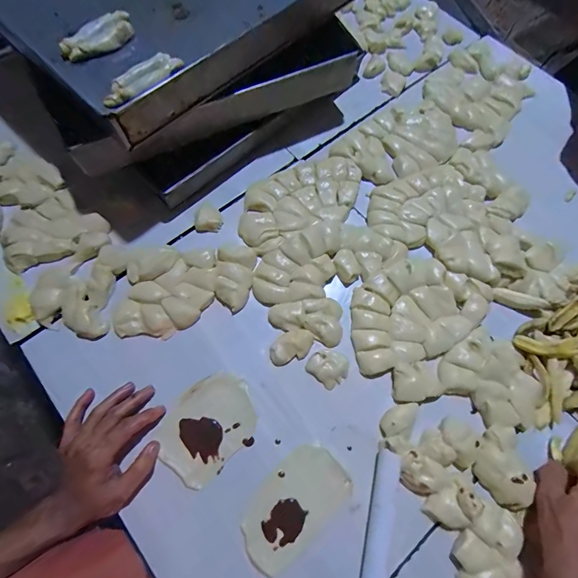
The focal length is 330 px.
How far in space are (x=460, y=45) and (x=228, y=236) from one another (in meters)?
0.637

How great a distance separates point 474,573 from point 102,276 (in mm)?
571

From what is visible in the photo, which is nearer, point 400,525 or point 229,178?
point 400,525

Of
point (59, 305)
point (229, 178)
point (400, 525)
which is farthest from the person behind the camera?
point (229, 178)

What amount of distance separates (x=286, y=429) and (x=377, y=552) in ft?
0.536

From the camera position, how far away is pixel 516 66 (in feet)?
2.021

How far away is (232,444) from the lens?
40.2cm

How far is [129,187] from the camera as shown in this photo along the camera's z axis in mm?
500

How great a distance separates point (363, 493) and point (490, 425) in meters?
0.179

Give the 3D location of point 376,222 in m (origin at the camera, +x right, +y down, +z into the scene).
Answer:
(0.136, -0.103, 0.509)

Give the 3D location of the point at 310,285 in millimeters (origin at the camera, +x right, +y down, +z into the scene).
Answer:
(31, -6, 465)

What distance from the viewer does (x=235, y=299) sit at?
45.2 centimetres

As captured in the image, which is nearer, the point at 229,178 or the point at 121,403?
the point at 121,403

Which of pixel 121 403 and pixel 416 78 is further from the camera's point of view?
pixel 416 78

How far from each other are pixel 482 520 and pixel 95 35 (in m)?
0.794

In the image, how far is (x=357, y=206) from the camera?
519 millimetres

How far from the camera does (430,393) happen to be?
0.419 m

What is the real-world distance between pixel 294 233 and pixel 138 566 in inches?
17.30

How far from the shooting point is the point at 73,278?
0.451 meters

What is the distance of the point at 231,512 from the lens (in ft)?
1.255

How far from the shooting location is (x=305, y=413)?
1.371 feet

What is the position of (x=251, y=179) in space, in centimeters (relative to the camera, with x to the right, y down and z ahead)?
(-6.1, -17.6, 52.7)

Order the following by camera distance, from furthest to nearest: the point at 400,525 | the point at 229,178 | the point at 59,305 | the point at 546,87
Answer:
the point at 546,87, the point at 229,178, the point at 59,305, the point at 400,525
